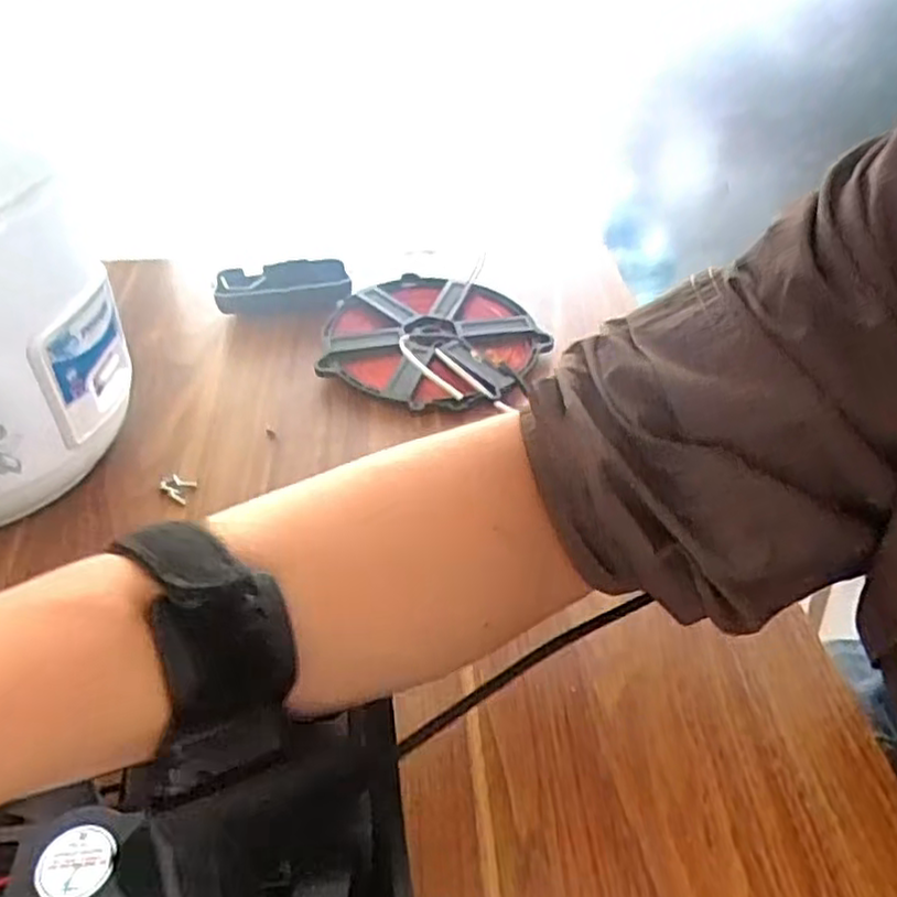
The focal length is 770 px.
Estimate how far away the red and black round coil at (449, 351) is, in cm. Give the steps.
Endpoints: (337, 305), (529, 373)
True size ≈ 15.4 cm
Size in the image = √((529 − 337)² + (373 − 305)²) = 204 px
Depth = focal length × true size / size in the image = 770 × 15.4 / 204 = 58.1 cm
